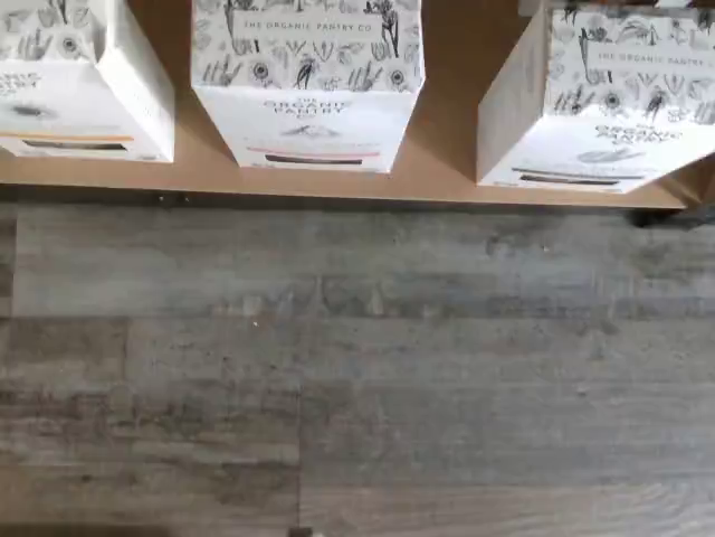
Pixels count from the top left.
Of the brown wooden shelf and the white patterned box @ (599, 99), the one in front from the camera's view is the white patterned box.
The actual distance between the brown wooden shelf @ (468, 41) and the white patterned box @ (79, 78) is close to 307 millimetres.
